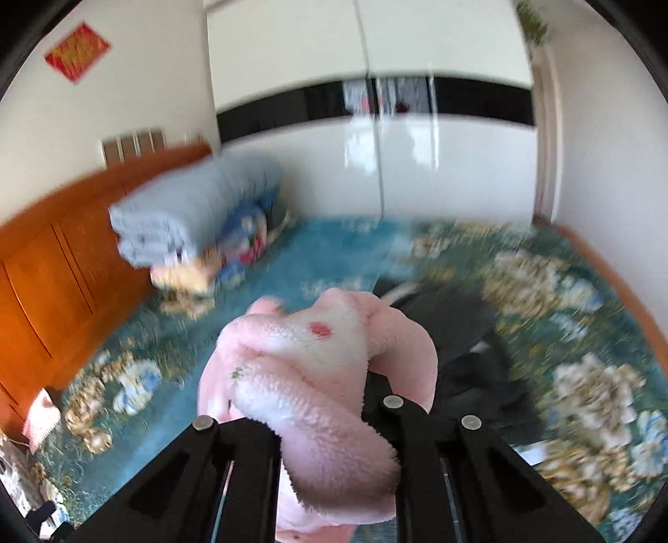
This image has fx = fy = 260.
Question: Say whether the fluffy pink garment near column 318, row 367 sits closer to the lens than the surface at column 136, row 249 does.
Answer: yep

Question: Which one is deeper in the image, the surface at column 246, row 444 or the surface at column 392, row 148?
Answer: the surface at column 392, row 148

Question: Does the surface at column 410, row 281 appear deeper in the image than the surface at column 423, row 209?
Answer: nope

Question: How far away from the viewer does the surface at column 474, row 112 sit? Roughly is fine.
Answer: roughly 41 inches

